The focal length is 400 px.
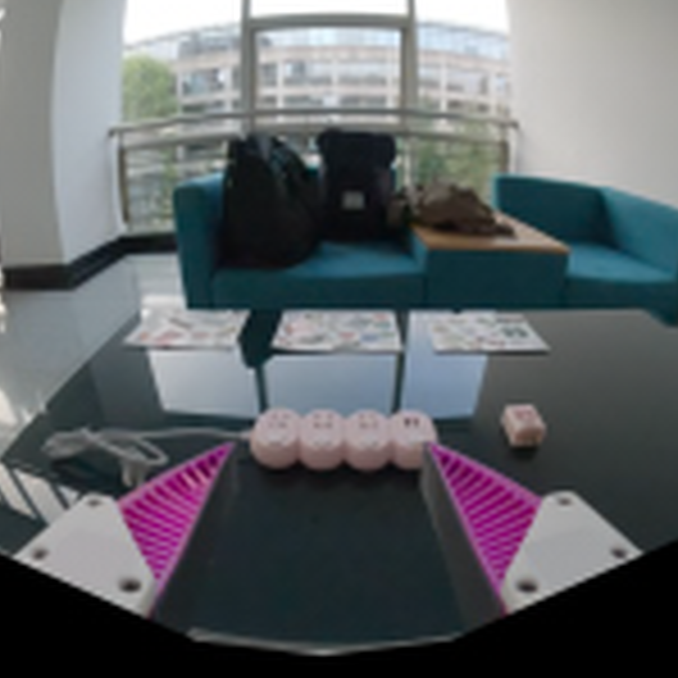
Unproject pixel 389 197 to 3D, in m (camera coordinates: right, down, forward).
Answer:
(0.189, -0.516, 1.398)

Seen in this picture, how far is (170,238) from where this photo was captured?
3.027 meters

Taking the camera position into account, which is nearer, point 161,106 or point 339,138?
point 339,138

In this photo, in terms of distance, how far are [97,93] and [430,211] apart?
2839mm

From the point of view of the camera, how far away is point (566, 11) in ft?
4.640

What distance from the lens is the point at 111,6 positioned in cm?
193.3

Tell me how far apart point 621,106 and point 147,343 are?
7.049ft

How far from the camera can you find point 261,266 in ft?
3.641

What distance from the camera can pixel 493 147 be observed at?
2.762 metres

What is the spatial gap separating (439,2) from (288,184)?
2.703 m

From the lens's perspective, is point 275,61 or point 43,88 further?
point 275,61

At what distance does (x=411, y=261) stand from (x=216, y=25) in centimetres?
286.8

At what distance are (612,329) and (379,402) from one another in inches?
21.74

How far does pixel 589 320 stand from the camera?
0.727 meters

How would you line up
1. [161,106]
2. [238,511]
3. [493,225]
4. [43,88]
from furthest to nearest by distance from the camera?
[161,106] > [43,88] > [493,225] > [238,511]

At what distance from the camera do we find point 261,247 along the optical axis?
1.086 m

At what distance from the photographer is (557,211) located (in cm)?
157.0

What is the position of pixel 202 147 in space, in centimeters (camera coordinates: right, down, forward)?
(-110.4, -152.6, 281.9)

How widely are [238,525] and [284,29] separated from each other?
133.11 inches

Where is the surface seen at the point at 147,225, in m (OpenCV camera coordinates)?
(-1.663, -0.958, 3.080)

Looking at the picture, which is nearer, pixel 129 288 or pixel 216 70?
pixel 129 288

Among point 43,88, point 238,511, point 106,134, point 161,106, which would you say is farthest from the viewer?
point 161,106

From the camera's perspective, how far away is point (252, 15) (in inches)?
92.66
